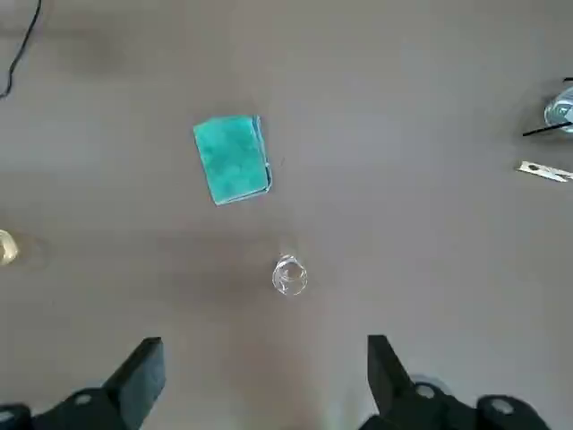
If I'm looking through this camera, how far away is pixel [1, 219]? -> 26.0 inches
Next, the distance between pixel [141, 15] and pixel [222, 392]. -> 28.6 inches
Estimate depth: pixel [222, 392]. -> 27.2 inches
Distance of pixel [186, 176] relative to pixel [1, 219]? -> 14.6 inches
